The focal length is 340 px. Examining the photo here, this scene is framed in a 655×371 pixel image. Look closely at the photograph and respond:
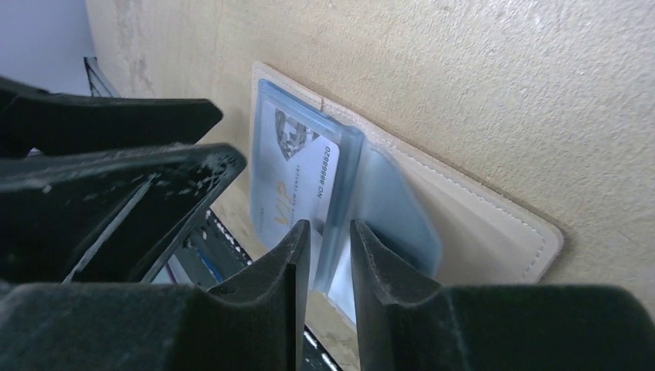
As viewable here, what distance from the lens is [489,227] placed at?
0.354 feet

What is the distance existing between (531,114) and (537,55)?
0.050 feet

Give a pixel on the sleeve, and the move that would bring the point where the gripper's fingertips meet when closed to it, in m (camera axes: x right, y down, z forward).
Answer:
(393, 209), offset (0.025, -0.008, -0.017)

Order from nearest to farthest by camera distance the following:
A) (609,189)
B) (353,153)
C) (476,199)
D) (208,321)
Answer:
(208,321), (609,189), (476,199), (353,153)

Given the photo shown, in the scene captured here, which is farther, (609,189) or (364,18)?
(364,18)

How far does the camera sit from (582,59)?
0.079 metres

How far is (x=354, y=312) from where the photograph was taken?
0.170 metres

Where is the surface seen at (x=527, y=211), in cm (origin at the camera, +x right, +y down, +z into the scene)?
(5.7, 0.6, 9.8)

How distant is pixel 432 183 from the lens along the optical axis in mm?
119

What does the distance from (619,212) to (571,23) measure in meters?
0.047

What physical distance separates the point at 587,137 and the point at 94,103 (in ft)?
0.661

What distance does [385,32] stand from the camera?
118 millimetres

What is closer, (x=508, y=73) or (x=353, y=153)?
(x=508, y=73)

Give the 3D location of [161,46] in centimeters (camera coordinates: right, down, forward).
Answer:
(-14.7, -12.3, 28.3)

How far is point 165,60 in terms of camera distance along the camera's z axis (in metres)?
0.282

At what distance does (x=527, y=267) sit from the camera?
0.102 metres

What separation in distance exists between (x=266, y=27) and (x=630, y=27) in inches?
5.67

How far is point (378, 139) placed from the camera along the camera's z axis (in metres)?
0.131
